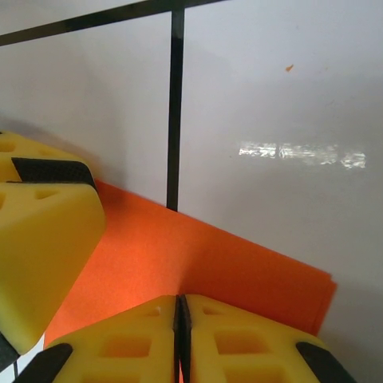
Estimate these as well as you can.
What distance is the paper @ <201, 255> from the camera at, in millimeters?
about 86 millimeters

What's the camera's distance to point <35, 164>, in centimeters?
about 9.2 centimeters

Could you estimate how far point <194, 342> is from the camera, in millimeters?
about 64 millimeters

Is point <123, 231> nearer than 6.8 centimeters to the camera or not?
no

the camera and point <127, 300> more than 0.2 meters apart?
no

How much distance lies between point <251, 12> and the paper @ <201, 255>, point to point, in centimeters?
about 6.0 centimeters

